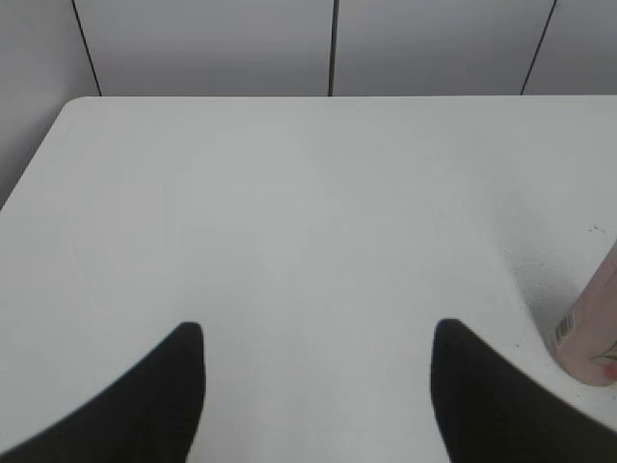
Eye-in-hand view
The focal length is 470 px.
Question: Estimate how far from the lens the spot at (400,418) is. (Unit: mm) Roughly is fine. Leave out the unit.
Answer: 372

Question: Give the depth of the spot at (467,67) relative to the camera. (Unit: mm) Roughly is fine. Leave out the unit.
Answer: 829

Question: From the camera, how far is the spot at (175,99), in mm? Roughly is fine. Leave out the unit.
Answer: 721

